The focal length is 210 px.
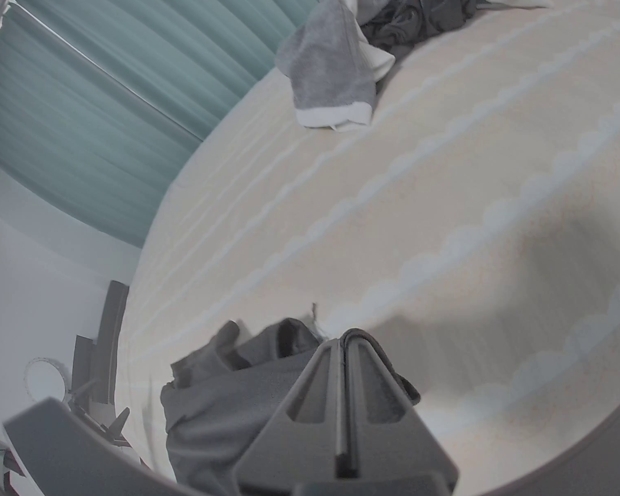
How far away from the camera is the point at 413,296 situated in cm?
10.9

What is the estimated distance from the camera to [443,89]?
0.141 metres

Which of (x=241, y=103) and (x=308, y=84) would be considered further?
(x=241, y=103)

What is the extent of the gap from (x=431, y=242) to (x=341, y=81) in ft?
0.646

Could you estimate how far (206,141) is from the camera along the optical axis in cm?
103.4

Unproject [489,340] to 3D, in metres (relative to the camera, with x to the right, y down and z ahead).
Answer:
(0.083, 0.046, 0.075)

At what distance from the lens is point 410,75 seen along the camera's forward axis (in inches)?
6.93

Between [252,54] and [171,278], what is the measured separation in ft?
4.470

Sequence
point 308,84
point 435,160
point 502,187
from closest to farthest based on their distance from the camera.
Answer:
point 502,187
point 435,160
point 308,84

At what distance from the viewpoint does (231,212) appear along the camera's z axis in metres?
0.320

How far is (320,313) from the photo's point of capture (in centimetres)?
14.7

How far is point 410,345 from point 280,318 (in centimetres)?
10.5

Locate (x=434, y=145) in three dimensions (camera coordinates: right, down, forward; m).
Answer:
(0.092, -0.076, 0.130)

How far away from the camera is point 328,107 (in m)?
0.211

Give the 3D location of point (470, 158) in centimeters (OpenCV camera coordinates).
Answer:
(10.5, -5.8, 10.8)

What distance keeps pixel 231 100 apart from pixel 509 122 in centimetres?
159.8

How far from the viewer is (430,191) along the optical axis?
12.2cm

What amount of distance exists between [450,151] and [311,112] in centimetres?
18.2

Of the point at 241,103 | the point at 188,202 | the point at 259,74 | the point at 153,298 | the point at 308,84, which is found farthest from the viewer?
the point at 259,74

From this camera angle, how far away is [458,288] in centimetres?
9.4

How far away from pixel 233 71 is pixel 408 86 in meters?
1.423

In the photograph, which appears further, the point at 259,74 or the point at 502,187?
the point at 259,74
